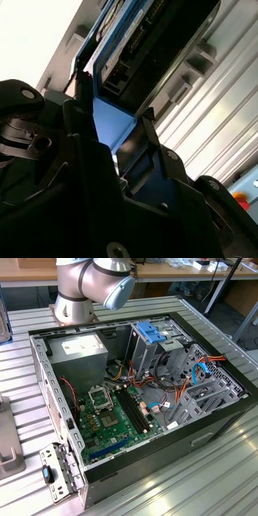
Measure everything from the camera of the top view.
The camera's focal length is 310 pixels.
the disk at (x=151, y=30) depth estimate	135 mm
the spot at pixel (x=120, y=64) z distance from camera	139 mm
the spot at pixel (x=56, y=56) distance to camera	454 mm
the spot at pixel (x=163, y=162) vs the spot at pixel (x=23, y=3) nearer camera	The spot at pixel (x=163, y=162)
